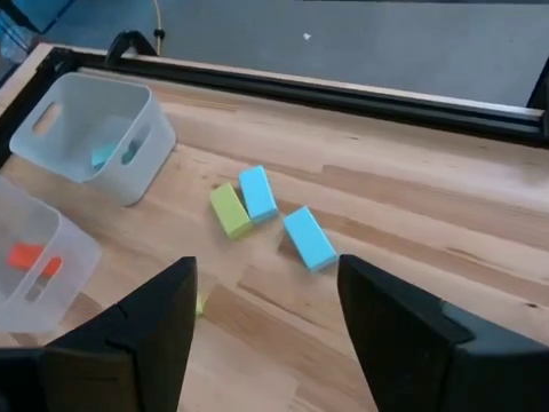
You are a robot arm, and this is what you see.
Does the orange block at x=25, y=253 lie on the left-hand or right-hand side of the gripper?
Left

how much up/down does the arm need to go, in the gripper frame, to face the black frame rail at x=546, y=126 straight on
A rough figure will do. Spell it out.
Up nine millimetres

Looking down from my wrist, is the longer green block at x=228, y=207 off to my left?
Yes

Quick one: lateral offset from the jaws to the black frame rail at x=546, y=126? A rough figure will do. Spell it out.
Right two hundred fifty-nine millimetres

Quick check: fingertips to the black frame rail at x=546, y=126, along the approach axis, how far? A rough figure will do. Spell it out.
Two hundred thirty millimetres

